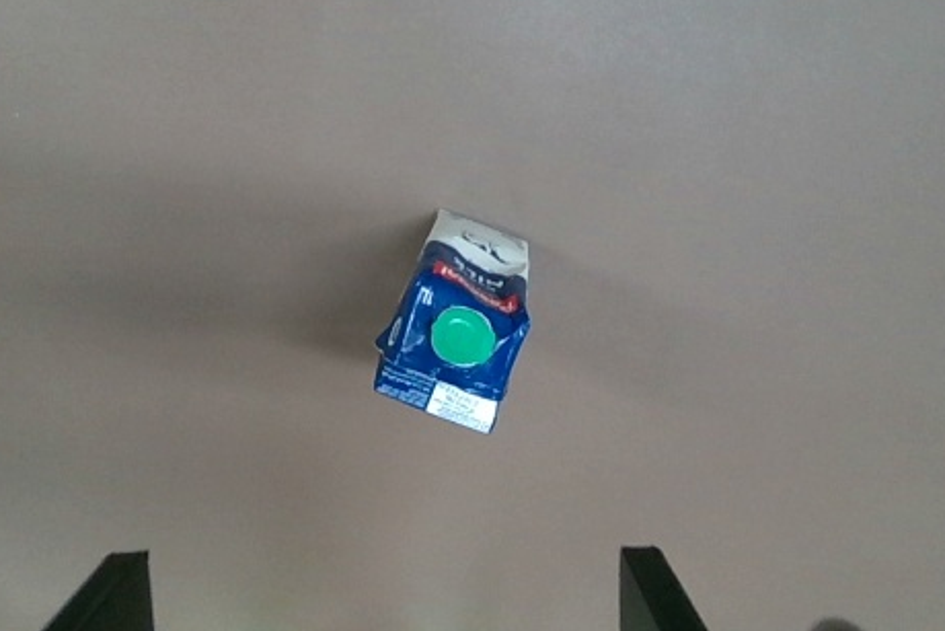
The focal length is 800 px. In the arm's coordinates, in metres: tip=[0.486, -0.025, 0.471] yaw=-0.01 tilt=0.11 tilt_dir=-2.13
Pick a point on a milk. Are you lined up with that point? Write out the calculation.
Milk: pixel (455, 321)
Spot straight below the gripper: (446, 253)
Error right in the image ≈ 0.007 m
Error up in the image ≈ -0.026 m
Image right, in the arm's axes = (cos(yaw), sin(yaw)) = (cos(-0.01), sin(-0.01)) = (1.000, -0.010)
Image up, in the arm's axes = (-sin(yaw), cos(yaw)) = (0.010, 1.000)
Move = error right * image right + error up * image up = 0.007 * (1.000, -0.010) + (-0.026) * (0.010, 1.000) = (0.007, -0.026) m
New position = tip + move = (0.486, -0.025) + (0.007, -0.026) = (0.493, -0.051) m
Distance to move = sqrt(0.007^2 + (-0.026)^2) = 0.027 m
Lined up (within 0.02 m)? 0.027 >= 0.02, so no
